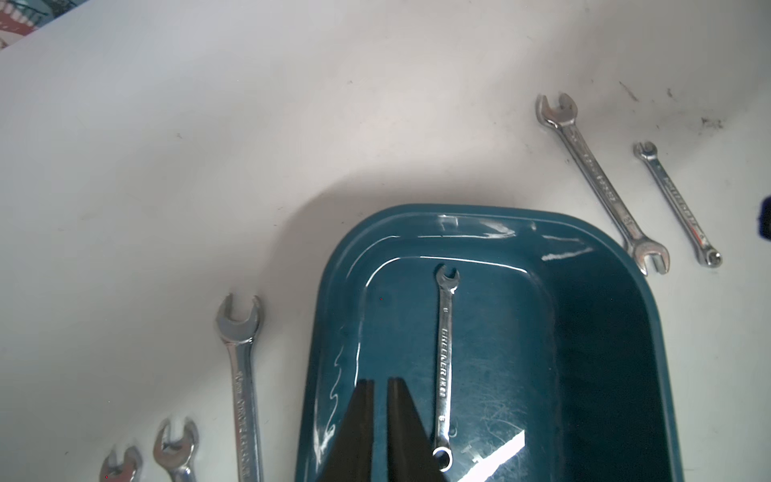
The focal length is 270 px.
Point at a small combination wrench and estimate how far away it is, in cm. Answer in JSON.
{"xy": [172, 454], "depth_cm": 17.8}
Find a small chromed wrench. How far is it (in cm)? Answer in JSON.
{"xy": [237, 332], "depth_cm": 19.2}
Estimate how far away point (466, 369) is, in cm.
18.2
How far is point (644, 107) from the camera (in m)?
0.225
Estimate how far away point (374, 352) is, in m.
0.184
